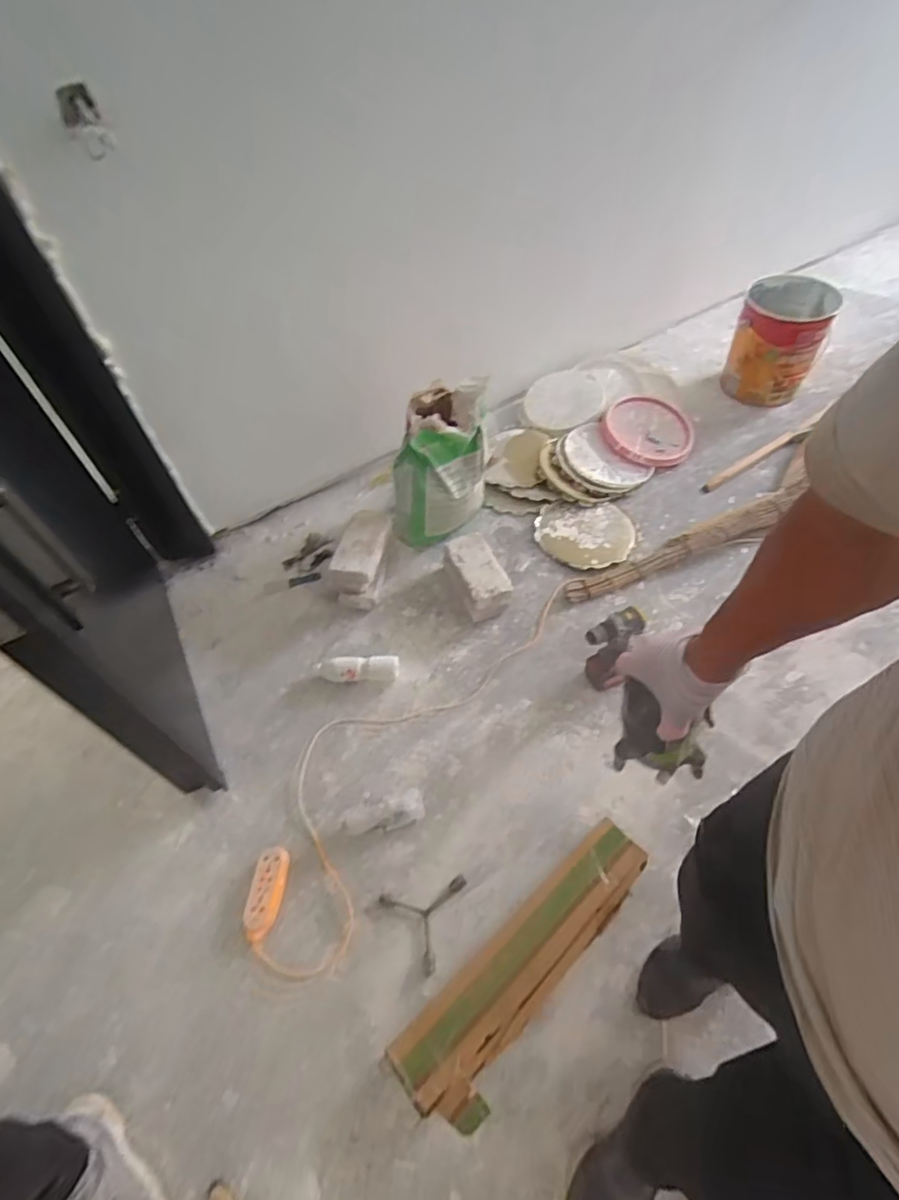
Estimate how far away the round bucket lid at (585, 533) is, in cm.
180.7
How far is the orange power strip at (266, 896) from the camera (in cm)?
125.5
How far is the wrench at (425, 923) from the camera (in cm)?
122.9
